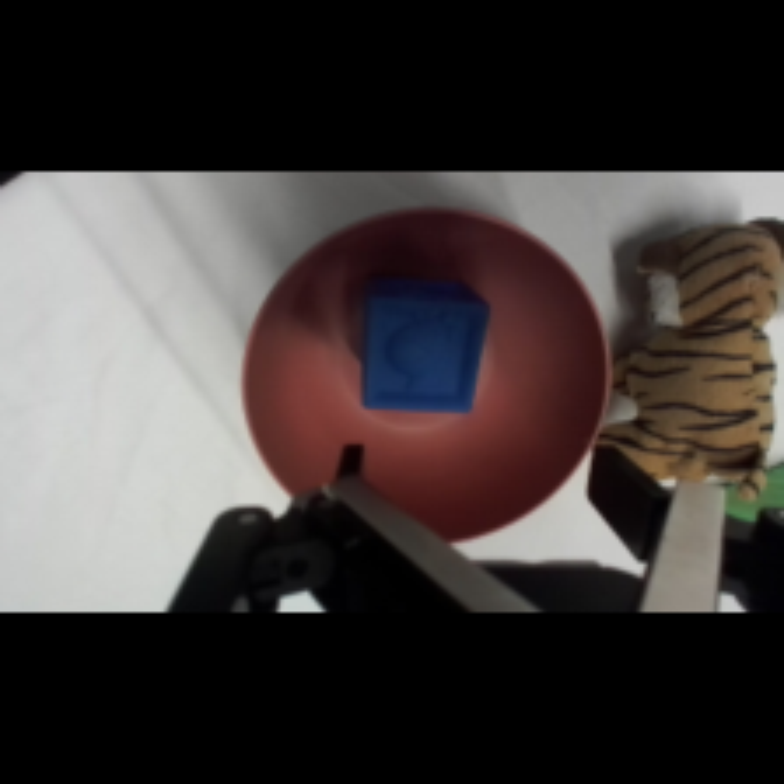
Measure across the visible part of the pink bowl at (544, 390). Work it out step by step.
Real size ≈ 16.8 cm
Edge pixels: (261, 314), (598, 419)
Apparent size = √((598 − 261)² + (419 − 314)²) = 353 px
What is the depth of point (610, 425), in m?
0.244
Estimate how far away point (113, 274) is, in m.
0.232
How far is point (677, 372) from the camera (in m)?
0.204
